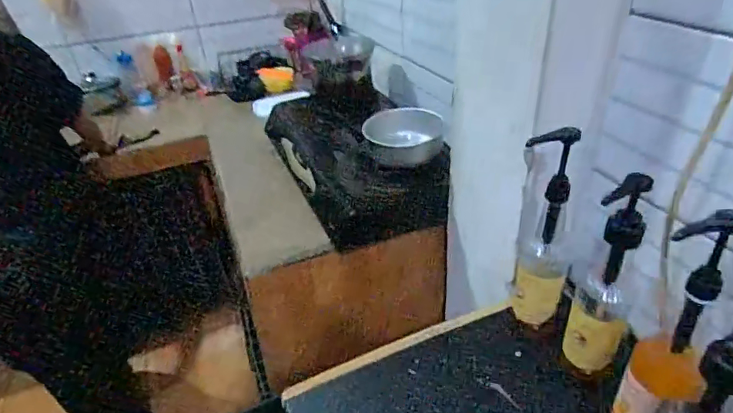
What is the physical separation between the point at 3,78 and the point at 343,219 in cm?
97.1

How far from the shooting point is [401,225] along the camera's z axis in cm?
116.2

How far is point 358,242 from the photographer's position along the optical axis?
1.166 m

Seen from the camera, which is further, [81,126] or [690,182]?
[81,126]

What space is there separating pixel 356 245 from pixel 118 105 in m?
1.406

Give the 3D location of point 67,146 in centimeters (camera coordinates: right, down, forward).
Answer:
(-92.2, -18.6, 148.7)

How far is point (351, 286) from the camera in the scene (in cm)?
117.9

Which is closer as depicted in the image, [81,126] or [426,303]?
[426,303]

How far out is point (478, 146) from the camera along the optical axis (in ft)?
3.275

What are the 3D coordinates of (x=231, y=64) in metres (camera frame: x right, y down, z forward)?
(-0.581, -0.611, 2.074)

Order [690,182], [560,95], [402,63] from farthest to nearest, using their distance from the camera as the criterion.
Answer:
[402,63] > [560,95] > [690,182]

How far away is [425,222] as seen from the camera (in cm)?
116.4

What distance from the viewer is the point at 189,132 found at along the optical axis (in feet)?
6.767

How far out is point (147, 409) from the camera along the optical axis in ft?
5.710

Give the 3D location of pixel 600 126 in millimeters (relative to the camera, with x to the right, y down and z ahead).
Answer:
(383, -131, 790)

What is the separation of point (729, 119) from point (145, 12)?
2034mm

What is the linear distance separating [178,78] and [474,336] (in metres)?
1.770

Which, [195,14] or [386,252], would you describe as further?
[195,14]

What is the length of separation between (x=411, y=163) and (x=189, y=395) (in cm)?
126.0

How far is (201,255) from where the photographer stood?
189.3cm

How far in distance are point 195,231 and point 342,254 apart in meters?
0.935

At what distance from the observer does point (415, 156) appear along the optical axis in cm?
113.0

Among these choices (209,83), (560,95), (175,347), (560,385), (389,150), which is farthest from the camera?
(209,83)
